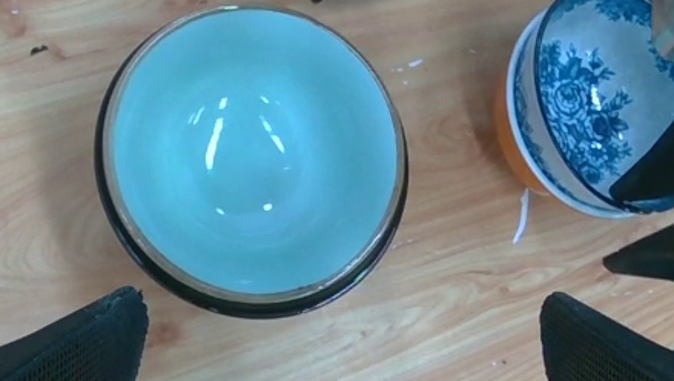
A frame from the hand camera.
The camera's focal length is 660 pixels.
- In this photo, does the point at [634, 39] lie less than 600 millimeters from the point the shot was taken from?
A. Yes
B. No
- A
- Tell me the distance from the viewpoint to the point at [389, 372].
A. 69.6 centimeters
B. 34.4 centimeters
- B
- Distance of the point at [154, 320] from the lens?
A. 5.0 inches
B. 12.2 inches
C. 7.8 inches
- B
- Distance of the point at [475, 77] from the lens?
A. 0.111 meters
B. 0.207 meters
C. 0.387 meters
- C
